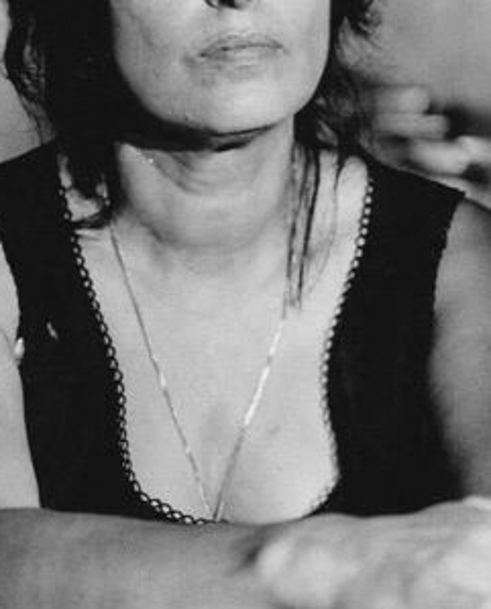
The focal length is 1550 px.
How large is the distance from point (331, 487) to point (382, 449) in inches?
2.1

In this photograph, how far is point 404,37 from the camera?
3.50 meters

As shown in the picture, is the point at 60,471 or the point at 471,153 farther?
the point at 471,153

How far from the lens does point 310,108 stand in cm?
141

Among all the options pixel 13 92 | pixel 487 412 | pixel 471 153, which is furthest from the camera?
pixel 471 153

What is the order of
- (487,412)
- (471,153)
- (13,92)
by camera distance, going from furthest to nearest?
1. (471,153)
2. (13,92)
3. (487,412)

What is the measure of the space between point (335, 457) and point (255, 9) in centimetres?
36

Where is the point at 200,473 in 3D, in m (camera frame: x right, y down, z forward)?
(-0.04, 0.13, 1.24)

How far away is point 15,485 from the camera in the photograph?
103 cm

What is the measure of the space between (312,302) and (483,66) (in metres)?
2.32

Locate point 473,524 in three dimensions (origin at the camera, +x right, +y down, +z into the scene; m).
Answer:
(0.13, 0.13, 0.89)

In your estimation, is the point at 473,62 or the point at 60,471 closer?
the point at 60,471

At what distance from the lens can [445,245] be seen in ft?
4.38

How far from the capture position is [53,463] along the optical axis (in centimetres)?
123

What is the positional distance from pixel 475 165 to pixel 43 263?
1982 mm

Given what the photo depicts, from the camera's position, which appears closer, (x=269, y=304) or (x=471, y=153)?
(x=269, y=304)

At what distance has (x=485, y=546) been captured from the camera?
87 cm

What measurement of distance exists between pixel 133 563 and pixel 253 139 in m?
0.48

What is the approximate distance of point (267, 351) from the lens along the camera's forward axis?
50.9 inches

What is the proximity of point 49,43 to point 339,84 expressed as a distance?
0.89 feet

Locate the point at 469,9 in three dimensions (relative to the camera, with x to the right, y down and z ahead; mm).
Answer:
(509, -670, 3503)

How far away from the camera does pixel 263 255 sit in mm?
1335

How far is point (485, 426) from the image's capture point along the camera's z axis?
119 centimetres
